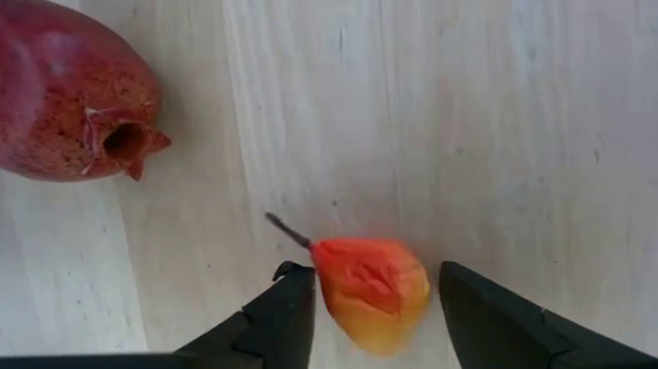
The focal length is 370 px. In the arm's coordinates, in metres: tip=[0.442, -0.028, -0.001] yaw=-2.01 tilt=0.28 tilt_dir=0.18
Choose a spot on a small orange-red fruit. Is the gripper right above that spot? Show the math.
Small orange-red fruit: pixel (370, 296)
Where the gripper would land: (375, 275)
Error right in the image ~ 0.000 m
Error up in the image ~ -0.001 m
Image right, in the arm's axes = (cos(yaw), sin(yaw)) = (cos(-2.01), sin(-2.01)) = (-0.425, -0.905)
Image up, in the arm's axes = (-sin(yaw), cos(yaw)) = (0.905, -0.425)
Move = error right * image right + error up * image up = 0.000 * (-0.425, -0.905) + (-0.001) * (0.905, -0.425) = (-0.001, 0.000) m
Goal = tip + move = (0.442, -0.028) + (-0.001, 0.000) = (0.441, -0.028) m
Length of the move = sqrt((-0.001)**2 + 0.000**2) = 0.001 m
Lined up (within 0.02 m)? 0.001 < 0.02, so yes
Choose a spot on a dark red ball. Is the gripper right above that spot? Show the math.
Dark red ball: pixel (55, 93)
Where the gripper would land: (375, 275)
Error right in the image ~ -0.070 m
Error up in the image ~ 0.048 m
Image right, in the arm's axes = (cos(yaw), sin(yaw)) = (cos(-2.01), sin(-2.01)) = (-0.425, -0.905)
Image up, in the arm's axes = (-sin(yaw), cos(yaw)) = (0.905, -0.425)
Move = error right * image right + error up * image up = -0.070 * (-0.425, -0.905) + 0.048 * (0.905, -0.425) = (0.073, 0.043) m
Goal = tip + move = (0.442, -0.028) + (0.073, 0.043) = (0.515, 0.015) m
Length of the move = sqrt(0.073**2 + 0.043**2) = 0.085 m
Lined up (within 0.02 m)? 0.085 >= 0.02, so no
